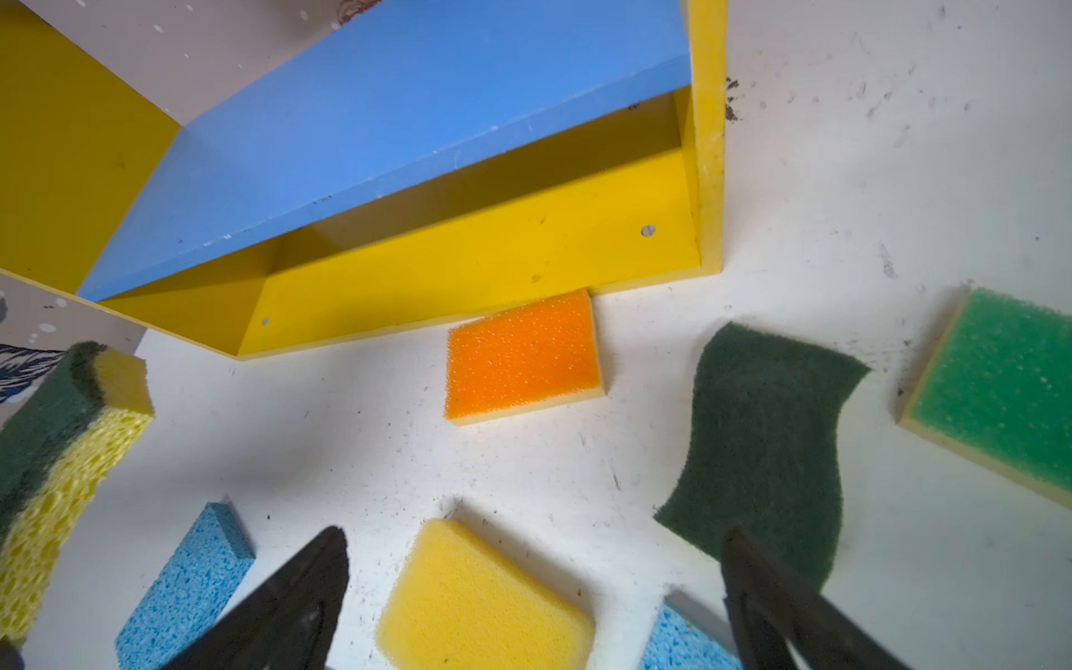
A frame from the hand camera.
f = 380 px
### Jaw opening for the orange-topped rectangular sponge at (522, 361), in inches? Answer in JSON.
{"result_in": 2.8}

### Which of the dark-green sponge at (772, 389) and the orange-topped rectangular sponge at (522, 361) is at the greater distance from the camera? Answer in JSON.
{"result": "orange-topped rectangular sponge"}

